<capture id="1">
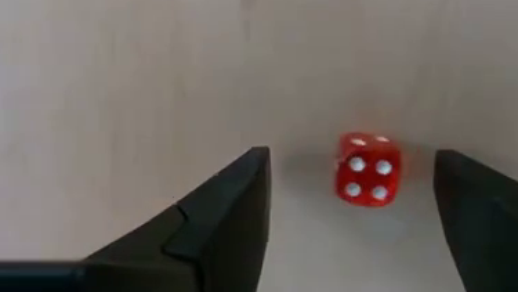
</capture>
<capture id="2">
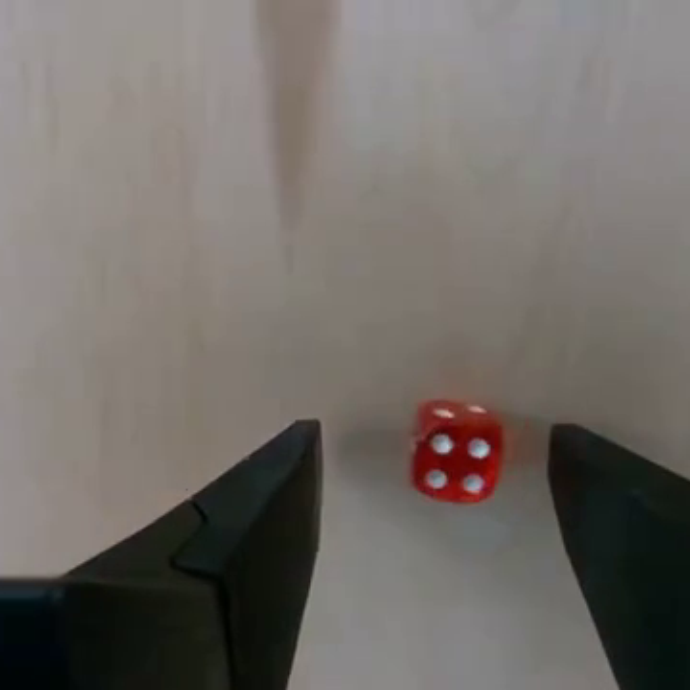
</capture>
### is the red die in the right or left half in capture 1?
Right.

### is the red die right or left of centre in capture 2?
Right.

